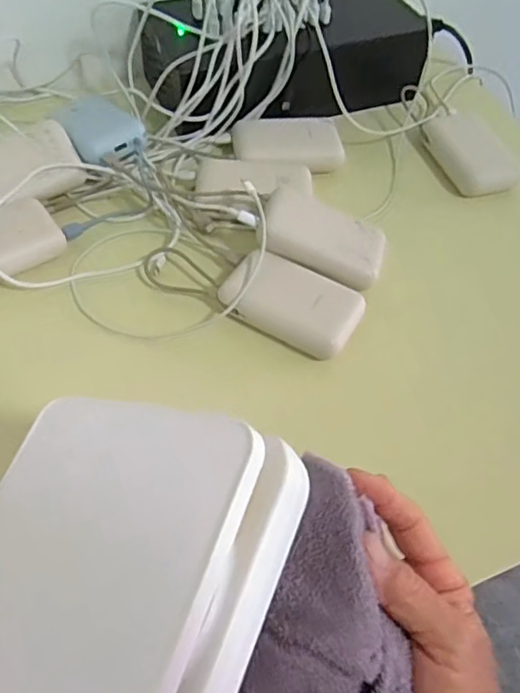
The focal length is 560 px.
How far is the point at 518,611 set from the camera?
1.031m

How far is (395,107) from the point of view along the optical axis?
62.8 centimetres

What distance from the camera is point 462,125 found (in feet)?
1.948

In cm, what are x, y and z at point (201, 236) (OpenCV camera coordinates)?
(-5.0, -9.4, 48.7)

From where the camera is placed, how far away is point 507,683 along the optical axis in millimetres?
961

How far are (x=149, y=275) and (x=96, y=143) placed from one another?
144mm

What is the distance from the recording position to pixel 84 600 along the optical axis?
19.0cm

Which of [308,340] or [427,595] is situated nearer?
[427,595]

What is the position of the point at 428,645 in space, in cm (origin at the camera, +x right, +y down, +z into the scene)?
(7.4, 13.2, 24.7)

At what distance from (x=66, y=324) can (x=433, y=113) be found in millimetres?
459

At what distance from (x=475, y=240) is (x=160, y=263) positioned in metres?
0.410

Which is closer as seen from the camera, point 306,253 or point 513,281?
point 306,253

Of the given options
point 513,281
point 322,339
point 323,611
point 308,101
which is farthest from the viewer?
point 513,281

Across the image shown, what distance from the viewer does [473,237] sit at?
691mm

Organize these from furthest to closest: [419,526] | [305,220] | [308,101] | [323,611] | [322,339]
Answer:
[308,101], [305,220], [322,339], [419,526], [323,611]

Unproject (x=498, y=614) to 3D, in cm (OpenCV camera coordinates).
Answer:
(42.9, 48.5, 101.8)

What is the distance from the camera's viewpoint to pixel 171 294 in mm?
453

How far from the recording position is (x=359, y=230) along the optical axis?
1.533ft

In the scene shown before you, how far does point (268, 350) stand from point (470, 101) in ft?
1.340

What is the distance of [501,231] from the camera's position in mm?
659

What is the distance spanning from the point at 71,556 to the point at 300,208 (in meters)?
0.340

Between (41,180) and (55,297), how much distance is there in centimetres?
11.2

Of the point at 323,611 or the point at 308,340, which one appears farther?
the point at 308,340
